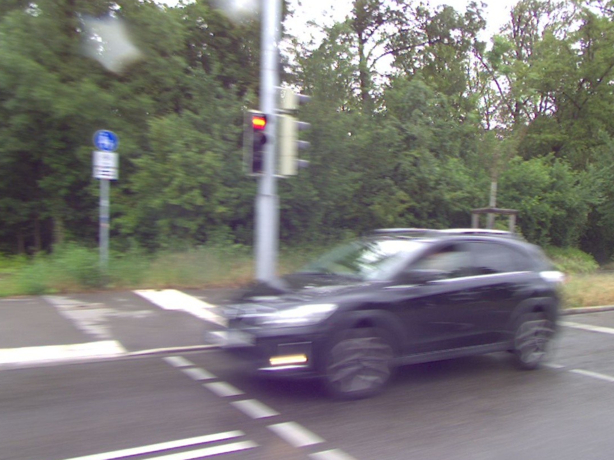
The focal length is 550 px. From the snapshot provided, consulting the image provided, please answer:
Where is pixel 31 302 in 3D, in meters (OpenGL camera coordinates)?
(-4.69, -1.19, -9.19)

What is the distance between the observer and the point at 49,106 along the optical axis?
44.7 ft

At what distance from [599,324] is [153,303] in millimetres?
7765

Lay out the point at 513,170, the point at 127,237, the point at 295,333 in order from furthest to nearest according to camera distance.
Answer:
the point at 513,170 → the point at 127,237 → the point at 295,333

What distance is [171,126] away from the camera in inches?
573

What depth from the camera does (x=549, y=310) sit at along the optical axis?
6.68 m

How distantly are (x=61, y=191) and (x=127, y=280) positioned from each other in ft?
19.1

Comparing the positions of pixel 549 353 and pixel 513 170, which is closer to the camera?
pixel 549 353

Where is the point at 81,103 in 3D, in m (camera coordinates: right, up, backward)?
(-5.90, 3.17, -14.24)

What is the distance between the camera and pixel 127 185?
16068mm

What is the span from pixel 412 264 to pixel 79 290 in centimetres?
681

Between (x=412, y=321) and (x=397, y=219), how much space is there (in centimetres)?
1403

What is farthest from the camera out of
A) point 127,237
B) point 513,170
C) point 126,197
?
point 513,170

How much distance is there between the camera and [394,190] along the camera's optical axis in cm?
1875

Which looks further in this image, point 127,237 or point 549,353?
point 127,237

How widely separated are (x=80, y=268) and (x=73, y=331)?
3726 millimetres

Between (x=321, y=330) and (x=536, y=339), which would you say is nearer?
(x=321, y=330)

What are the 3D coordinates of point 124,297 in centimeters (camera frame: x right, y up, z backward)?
(-351, -125, -1047)

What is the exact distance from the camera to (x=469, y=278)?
5.97m

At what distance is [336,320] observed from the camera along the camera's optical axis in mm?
5434

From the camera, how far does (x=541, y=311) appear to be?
6.68m

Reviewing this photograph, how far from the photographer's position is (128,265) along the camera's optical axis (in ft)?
39.0

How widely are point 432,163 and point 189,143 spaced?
9.69 metres
